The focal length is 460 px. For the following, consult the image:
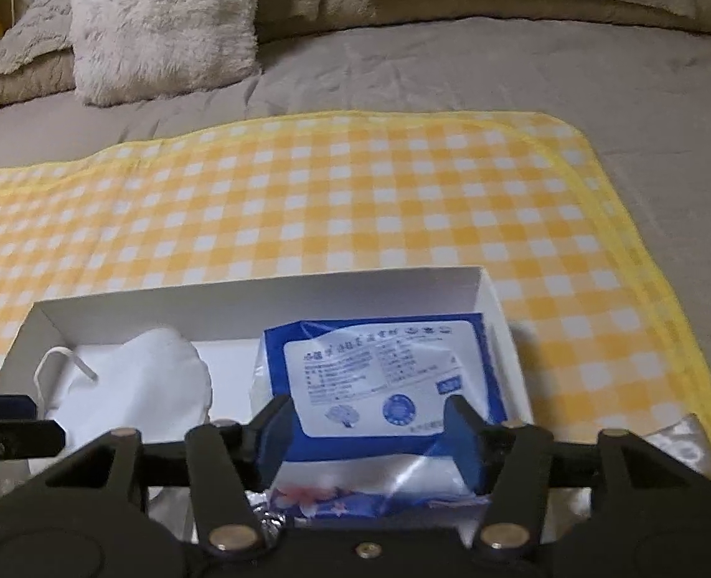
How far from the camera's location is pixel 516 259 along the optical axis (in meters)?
0.33

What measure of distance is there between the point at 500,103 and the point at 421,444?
0.43m

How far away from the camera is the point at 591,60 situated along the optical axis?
572 millimetres

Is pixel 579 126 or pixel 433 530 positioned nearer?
pixel 433 530

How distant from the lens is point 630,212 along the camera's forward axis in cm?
35.0

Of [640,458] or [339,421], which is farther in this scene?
[339,421]

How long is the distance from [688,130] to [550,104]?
182 millimetres

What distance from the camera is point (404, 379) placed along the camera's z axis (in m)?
0.21

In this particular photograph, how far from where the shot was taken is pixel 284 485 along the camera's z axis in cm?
19.4

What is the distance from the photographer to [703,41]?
0.64 m

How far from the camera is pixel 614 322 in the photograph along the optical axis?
279 mm

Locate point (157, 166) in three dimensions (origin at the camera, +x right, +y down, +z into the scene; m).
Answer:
(-0.223, -0.137, 0.475)

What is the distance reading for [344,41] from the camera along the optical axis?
0.69m

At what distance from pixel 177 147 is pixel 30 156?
303 millimetres

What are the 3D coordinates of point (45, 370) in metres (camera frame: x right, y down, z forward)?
(-0.229, 0.059, 0.281)

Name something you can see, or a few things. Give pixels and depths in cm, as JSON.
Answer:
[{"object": "white open box", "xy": [264, 296], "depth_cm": 27.8}, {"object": "white face mask", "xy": [139, 387], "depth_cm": 25.1}, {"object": "checked cloth", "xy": [301, 194], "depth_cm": 40.6}]

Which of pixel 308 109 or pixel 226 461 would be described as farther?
pixel 308 109

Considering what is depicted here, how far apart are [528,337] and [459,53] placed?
1.633ft
